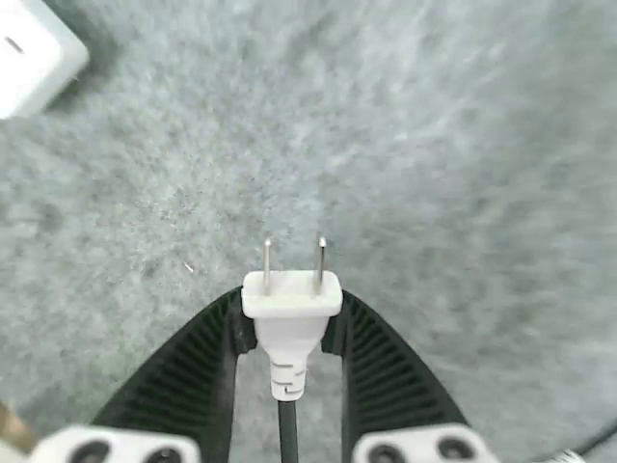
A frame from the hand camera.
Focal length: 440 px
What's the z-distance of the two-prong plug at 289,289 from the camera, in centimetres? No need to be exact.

about 12 centimetres

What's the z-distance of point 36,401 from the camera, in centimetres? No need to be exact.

about 20 centimetres

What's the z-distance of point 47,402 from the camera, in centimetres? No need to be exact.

about 20 centimetres

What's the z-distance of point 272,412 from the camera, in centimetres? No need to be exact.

about 21 centimetres

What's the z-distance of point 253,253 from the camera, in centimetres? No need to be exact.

about 18 centimetres

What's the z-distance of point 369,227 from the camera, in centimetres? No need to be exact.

about 19 centimetres

